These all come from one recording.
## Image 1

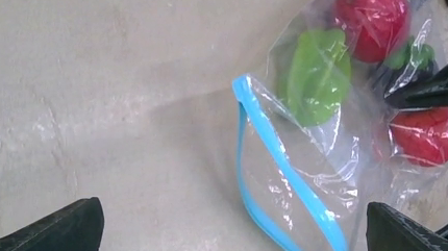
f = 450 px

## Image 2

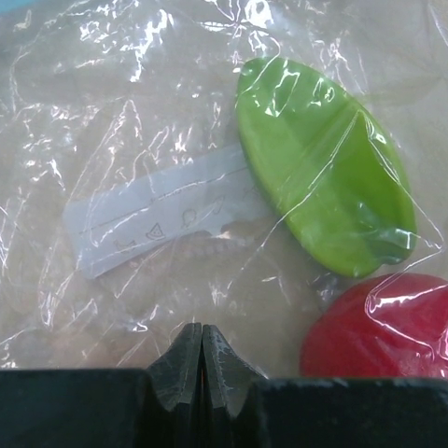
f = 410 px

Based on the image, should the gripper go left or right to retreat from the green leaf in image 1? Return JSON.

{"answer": "left"}

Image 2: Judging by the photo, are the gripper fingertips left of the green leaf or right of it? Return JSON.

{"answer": "left"}

